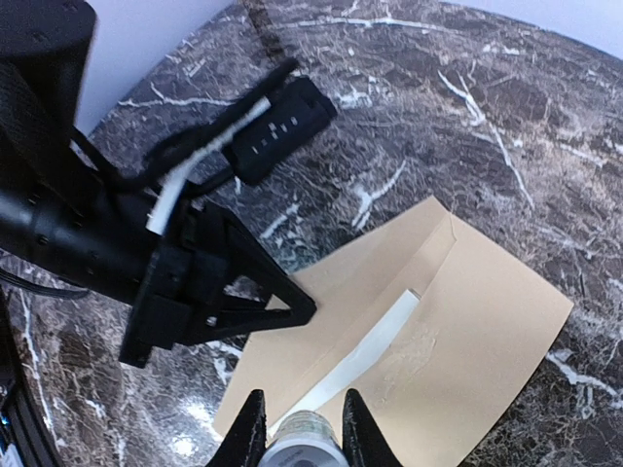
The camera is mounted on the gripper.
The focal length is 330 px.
Question: Depth comparison between the point at column 322, row 43 and the point at column 515, row 104: which is farther?
Answer: point at column 322, row 43

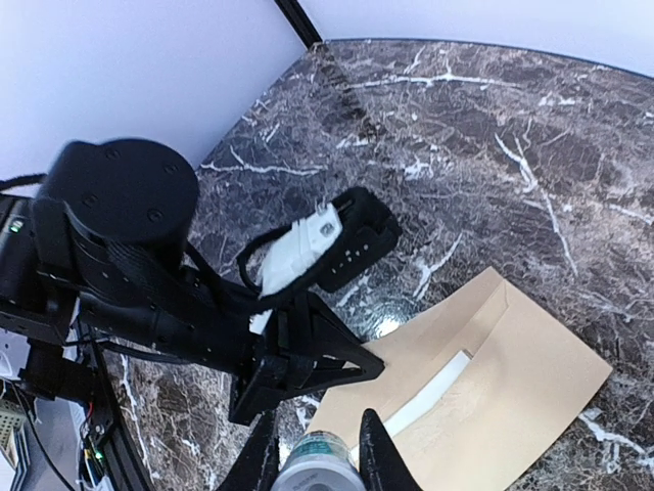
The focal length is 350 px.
Question: Depth comparison between the point at column 612, row 176 and the point at column 429, row 20: which is farther?
Answer: point at column 429, row 20

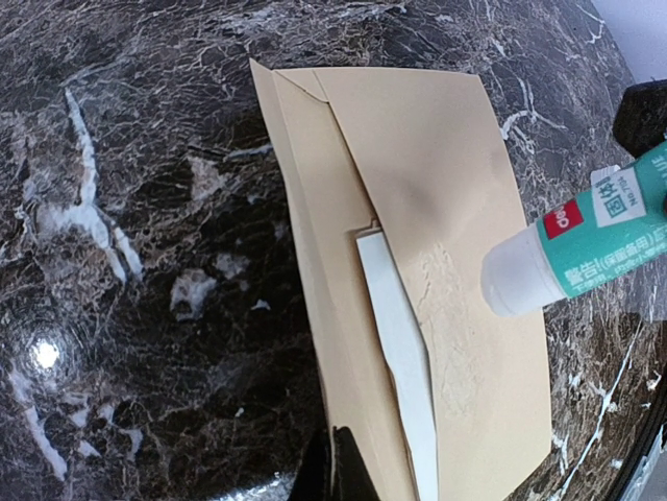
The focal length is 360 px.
Question: Depth comparison between the point at column 211, row 18 and the point at column 336, row 452: which is farther?
Answer: point at column 211, row 18

